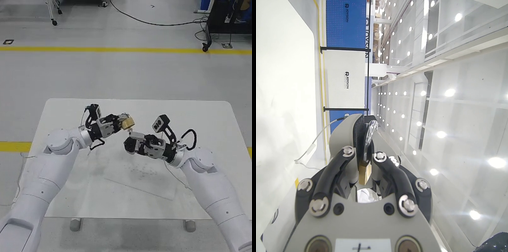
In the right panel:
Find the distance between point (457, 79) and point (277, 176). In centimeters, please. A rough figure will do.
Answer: About 755 centimeters.
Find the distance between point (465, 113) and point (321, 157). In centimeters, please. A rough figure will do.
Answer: About 646 centimeters.
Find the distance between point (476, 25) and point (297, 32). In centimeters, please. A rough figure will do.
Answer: About 705 centimeters.
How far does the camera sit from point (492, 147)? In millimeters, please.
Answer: 5331 millimeters, roughly.
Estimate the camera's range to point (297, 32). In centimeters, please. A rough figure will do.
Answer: Estimated at 35 centimeters.
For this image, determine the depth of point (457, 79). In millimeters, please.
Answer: 6194 millimeters.
